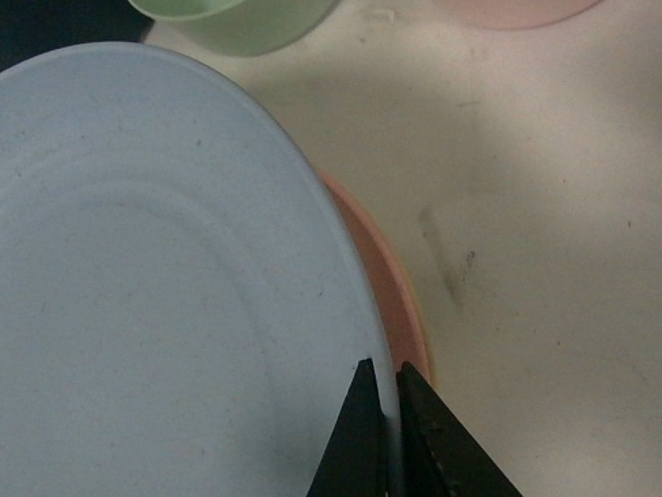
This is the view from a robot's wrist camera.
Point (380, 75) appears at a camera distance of 24 cm.
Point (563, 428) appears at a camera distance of 17 cm.
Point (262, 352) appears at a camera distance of 12 cm.
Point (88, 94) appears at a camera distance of 16 cm.
